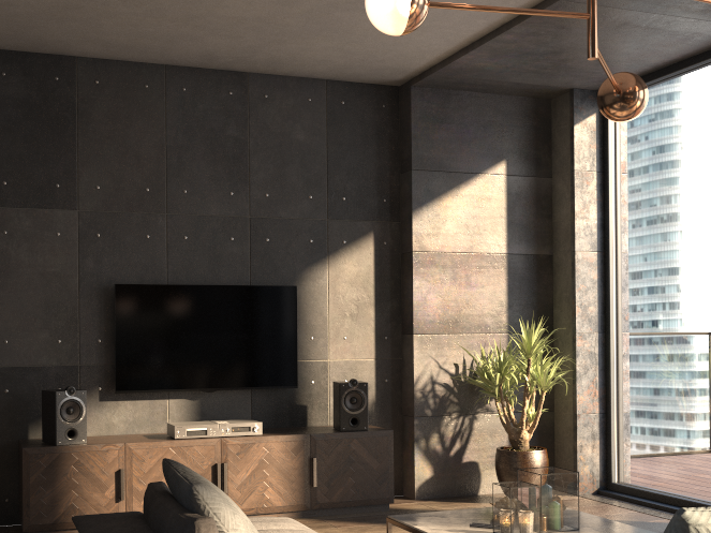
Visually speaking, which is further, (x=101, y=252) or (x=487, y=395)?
(x=487, y=395)

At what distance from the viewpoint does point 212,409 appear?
21.2ft

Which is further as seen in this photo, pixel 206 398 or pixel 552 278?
pixel 552 278

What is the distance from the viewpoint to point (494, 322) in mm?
7134

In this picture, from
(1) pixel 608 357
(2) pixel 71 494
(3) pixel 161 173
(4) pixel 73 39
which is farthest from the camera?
(1) pixel 608 357

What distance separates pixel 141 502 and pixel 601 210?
3.93 meters

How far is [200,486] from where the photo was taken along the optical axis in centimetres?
274

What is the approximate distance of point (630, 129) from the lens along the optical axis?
22.9 feet

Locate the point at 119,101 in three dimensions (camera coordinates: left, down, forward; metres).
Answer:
(1.58, -1.10, 6.38)

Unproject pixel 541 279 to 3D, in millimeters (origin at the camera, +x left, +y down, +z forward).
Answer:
(-1421, 102, 7311)

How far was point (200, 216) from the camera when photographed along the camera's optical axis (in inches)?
257

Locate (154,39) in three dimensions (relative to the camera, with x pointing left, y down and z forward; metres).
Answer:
(1.25, -1.41, 5.98)

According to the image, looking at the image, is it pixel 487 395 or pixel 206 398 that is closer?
pixel 206 398

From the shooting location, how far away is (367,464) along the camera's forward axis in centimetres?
631

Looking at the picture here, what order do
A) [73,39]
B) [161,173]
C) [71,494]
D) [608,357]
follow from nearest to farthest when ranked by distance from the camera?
[71,494]
[73,39]
[161,173]
[608,357]

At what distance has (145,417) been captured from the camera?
6290 millimetres

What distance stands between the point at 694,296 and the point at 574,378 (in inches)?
44.1

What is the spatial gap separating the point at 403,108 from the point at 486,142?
673 mm

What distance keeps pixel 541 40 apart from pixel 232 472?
10.9 feet

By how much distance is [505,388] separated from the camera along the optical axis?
6.71m

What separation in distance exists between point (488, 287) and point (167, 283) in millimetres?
2382

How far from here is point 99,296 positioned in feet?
20.5

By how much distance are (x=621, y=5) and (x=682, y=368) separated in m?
2.45
